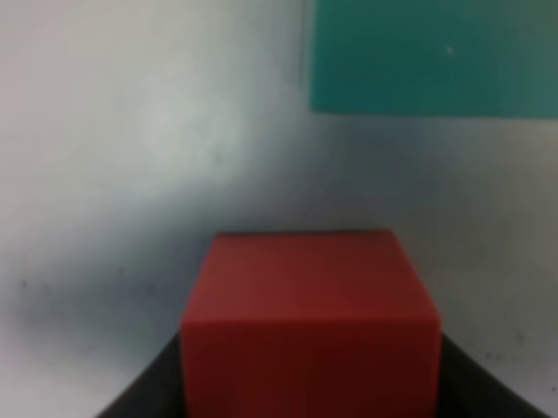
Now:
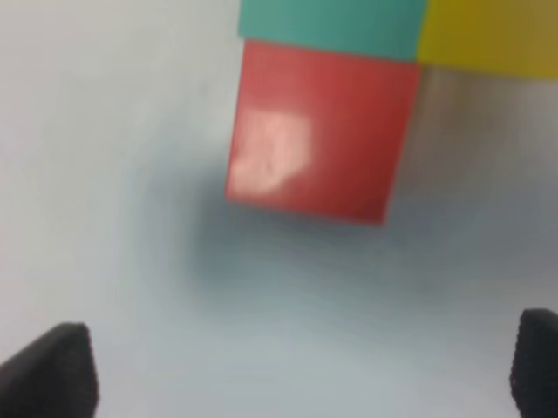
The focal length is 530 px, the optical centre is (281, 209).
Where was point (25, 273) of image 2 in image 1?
out of view
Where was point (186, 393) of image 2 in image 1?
out of view
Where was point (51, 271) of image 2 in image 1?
out of view
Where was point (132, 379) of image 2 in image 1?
out of view
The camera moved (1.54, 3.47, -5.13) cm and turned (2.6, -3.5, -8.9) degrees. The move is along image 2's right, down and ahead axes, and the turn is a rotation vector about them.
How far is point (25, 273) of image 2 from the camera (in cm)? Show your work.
Match in image 1: out of view, so can't triangulate
Depth: about 18.7 cm
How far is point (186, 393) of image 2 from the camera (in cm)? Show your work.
Match in image 1: out of view, so can't triangulate
Depth: about 18.9 cm
